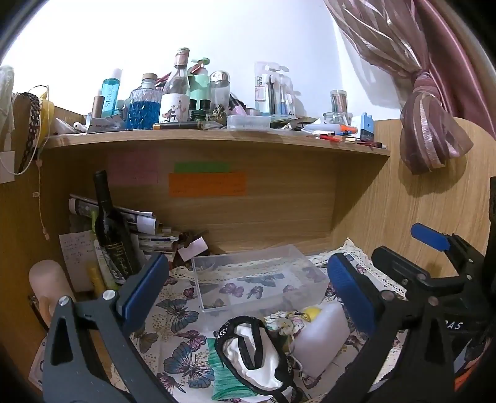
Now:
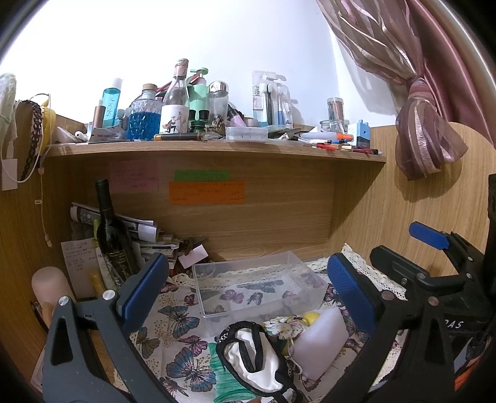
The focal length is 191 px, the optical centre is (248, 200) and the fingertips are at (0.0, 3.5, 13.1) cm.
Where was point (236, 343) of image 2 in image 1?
[235, 339]
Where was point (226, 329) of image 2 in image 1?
[225, 325]
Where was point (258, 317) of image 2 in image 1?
[258, 312]
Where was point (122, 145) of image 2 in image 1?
[121, 135]
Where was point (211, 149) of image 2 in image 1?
[212, 138]
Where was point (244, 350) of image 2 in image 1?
[243, 346]
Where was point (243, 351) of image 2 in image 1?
[242, 347]
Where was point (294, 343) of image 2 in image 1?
[295, 339]
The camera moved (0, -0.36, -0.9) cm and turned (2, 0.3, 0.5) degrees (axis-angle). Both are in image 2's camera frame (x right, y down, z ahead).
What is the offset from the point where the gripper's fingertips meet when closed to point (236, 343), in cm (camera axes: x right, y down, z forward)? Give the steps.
Match in image 1: (235, 339)
Lens distortion: too large to triangulate
Estimated depth ≈ 20.4 cm
Right of the camera ≈ -1.5 cm
Down from the camera ≈ 19.3 cm
From the fingertips = (right, down, depth) − fingertips = (-1.5, 19.3, 20.4) − (0.0, 3.5, 13.1) = (-1.5, 15.8, 7.3) cm
Would closing now pinch that exact spot? no
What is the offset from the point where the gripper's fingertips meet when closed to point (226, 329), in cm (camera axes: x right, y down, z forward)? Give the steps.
Match in image 1: (225, 325)
Lens distortion: too large to triangulate
Estimated depth ≈ 22.4 cm
Right of the camera ≈ -3.1 cm
Down from the camera ≈ 18.3 cm
From the fingertips = (right, down, depth) − fingertips = (-3.1, 18.3, 22.4) − (0.0, 3.5, 13.1) = (-3.1, 14.8, 9.3) cm
Would closing now pinch that exact spot? no
